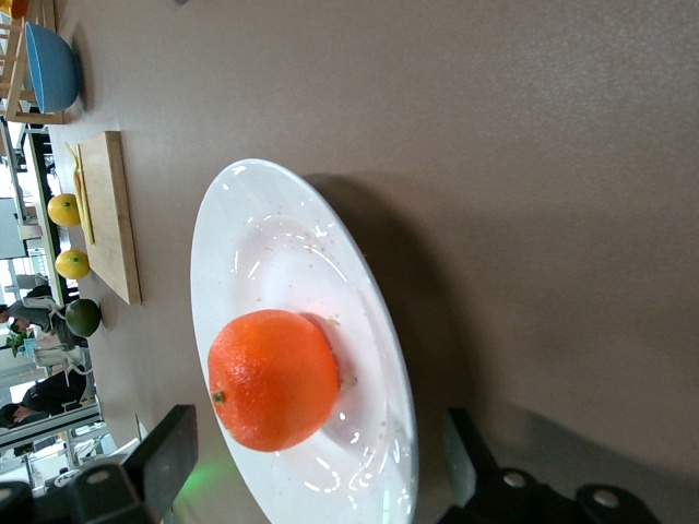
how far ahead of the gripper tips is the plate @ (273, 248) along its axis
Report lengths in inches. Tell me briefly. Close to 4.0 in.
Please say distance from gripper finger tip until the orange @ (273, 370). Report lengths in inches. Tell me briefly. I estimate 1.8 in.
If the end effector should aim straight at the plate @ (273, 248), what in-plane move is needed, in inches? Tell me briefly. Approximately 1.4 in to the left and 2.3 in up.
